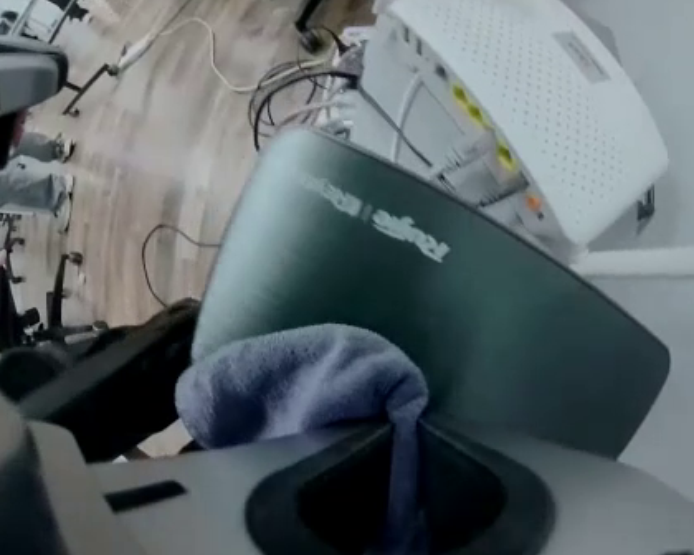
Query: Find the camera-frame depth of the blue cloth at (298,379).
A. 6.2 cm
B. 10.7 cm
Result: B
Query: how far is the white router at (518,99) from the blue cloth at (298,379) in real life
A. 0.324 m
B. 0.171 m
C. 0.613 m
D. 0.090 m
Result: B
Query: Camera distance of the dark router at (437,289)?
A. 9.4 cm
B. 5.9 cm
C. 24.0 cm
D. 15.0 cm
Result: A
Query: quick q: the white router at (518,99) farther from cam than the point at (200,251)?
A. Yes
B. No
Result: B
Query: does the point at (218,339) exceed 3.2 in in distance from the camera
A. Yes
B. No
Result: A
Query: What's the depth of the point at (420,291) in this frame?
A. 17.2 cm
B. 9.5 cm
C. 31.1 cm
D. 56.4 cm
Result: B
